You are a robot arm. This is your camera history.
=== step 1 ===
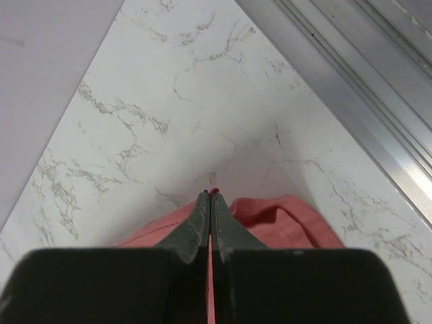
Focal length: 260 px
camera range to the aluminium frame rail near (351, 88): 7.4 inches.
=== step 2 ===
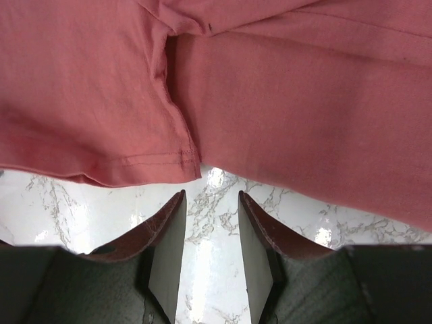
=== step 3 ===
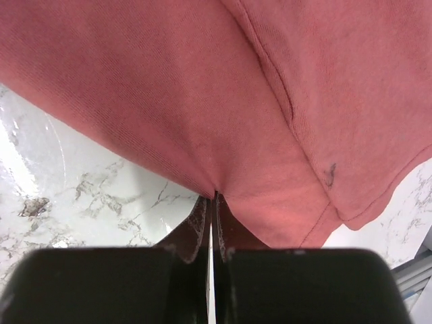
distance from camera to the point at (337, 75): 5.6 inches.
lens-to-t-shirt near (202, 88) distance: 4.6 inches.
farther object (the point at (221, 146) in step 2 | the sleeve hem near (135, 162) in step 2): The sleeve hem near (135, 162) in step 2.
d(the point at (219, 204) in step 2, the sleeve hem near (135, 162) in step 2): 2.9 inches.
